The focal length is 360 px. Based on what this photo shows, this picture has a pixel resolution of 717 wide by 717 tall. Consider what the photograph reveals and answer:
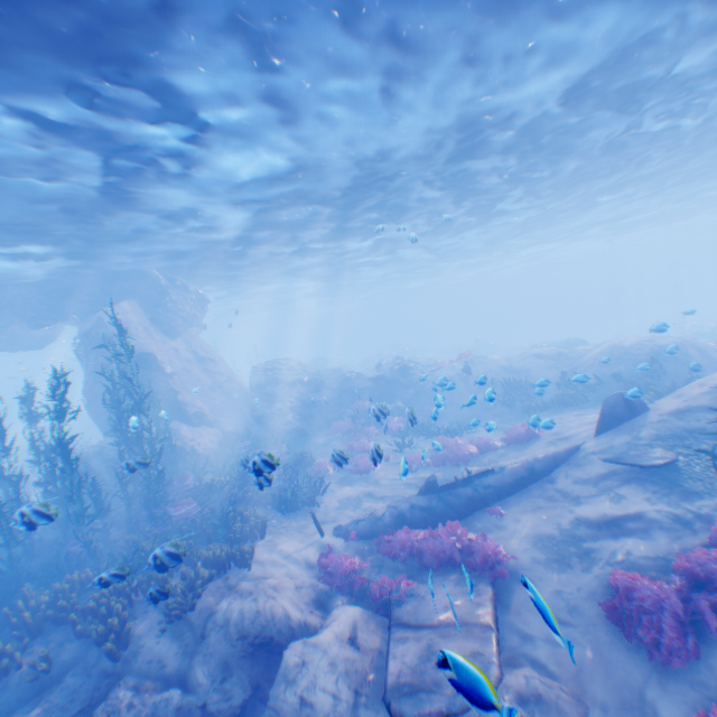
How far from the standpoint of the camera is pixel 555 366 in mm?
20688

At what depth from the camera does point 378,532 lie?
1042cm

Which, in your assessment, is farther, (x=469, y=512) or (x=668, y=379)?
(x=668, y=379)

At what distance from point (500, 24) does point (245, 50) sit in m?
5.99

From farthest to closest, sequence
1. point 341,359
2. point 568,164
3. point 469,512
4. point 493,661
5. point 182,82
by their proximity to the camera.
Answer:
1. point 341,359
2. point 568,164
3. point 469,512
4. point 182,82
5. point 493,661

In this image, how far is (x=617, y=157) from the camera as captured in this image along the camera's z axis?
18.9m

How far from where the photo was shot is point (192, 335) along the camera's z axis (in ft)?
83.8

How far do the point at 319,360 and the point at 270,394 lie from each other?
21.8 meters

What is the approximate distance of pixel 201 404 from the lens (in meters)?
21.4

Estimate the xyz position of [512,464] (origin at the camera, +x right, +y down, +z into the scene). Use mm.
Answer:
(4821, 3313, 11219)

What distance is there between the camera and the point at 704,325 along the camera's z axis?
3956cm

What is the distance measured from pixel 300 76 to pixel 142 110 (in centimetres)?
410

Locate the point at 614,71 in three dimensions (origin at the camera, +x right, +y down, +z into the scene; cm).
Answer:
(803, -901, 1124)

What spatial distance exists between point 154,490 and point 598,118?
2193cm

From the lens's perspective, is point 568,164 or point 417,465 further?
point 568,164

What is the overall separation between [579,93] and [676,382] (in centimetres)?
1250

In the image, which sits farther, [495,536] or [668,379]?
[668,379]

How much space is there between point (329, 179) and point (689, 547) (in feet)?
51.5

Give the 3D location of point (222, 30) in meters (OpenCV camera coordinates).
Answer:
(-2.78, -6.69, 7.32)

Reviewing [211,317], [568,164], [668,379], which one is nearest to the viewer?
[668,379]

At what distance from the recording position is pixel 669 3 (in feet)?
29.2

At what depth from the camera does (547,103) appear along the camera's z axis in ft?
40.6

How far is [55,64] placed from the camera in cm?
736
